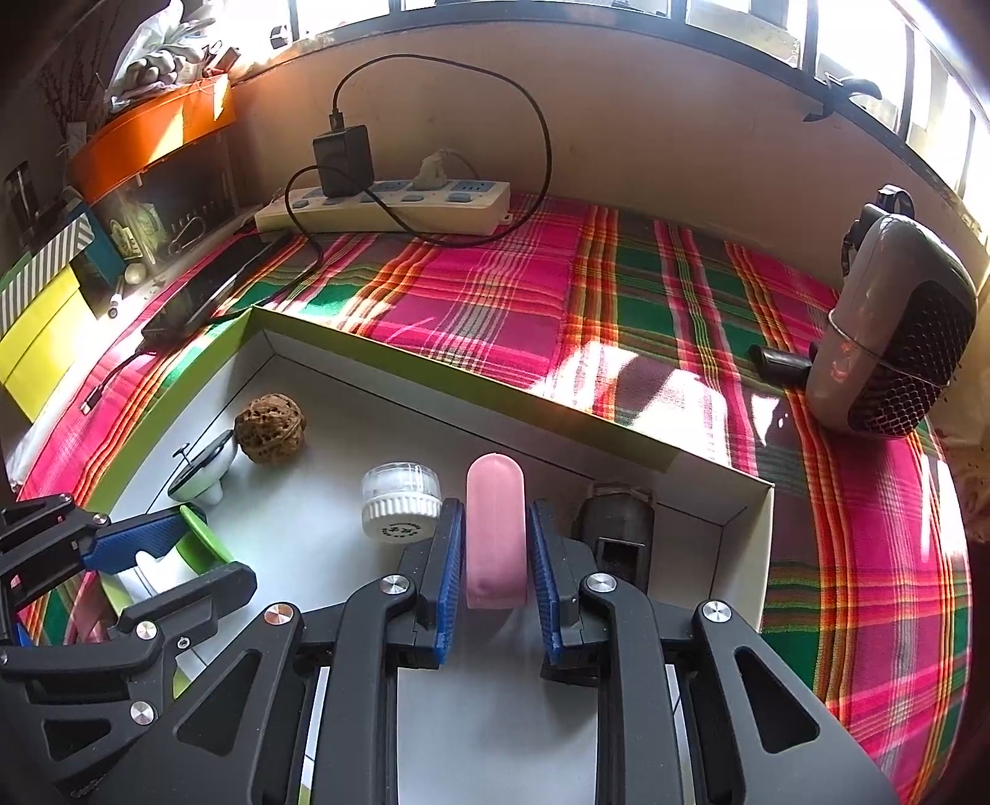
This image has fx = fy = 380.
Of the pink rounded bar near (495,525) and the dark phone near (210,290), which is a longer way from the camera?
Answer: dark phone
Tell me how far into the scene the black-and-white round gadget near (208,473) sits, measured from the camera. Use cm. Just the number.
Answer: 11.3
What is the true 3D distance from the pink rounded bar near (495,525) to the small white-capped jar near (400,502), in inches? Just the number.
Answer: 1.1
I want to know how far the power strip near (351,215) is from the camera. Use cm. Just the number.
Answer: 28.3
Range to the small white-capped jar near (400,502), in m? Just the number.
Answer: 0.109
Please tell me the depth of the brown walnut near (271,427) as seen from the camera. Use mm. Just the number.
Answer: 130
